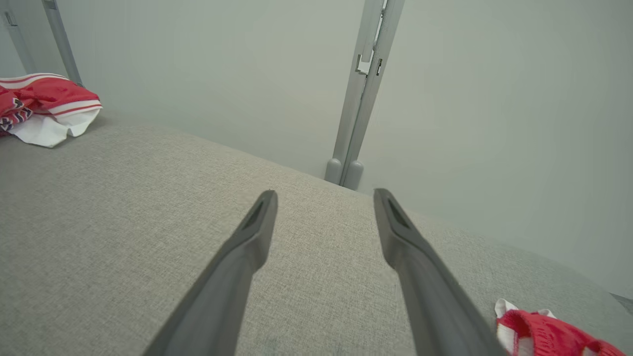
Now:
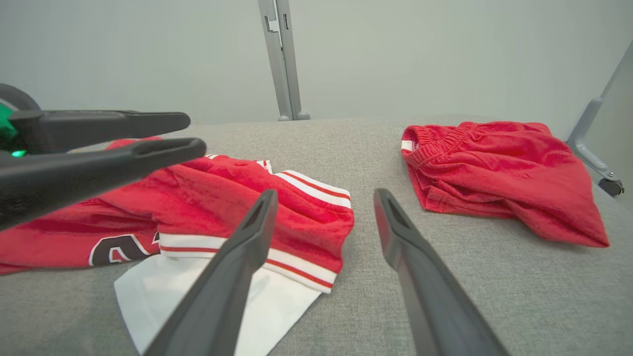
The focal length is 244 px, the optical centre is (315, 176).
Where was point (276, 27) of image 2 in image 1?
[365, 69]
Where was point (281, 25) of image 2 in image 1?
[372, 70]
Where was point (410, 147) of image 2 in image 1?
[513, 347]
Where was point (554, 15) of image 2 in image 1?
out of view
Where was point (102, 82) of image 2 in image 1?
[169, 61]
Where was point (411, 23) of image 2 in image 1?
[523, 118]
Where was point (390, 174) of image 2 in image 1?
out of view
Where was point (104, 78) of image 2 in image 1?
[172, 58]
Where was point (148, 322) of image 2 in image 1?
out of view
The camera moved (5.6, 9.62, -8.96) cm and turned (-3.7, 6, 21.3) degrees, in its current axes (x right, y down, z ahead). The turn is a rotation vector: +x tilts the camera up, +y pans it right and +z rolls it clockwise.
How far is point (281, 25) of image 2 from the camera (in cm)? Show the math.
Match in image 1: (372, 70)
Lens distortion: small
Corrected for the turn = (372, 70) rotated by (3.7, -6, -21.3) degrees = (302, 43)
Shift in x = 302 - 281 = 21 px
Pixels from centre = 302 - 315 = -13 px
Depth = (focal length * move right - pixels from centre * move ahead) / shift = (244 * 5.6 - (-13) * (-8.96)) / 21 = (1366.4 - 116.48) / 21 = 1249.92 / 21 = 59.5 cm
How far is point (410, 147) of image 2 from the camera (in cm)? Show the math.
Match in image 1: (513, 347)
Lens distortion: too large to triangulate
Depth by eye ~ 29.5 cm
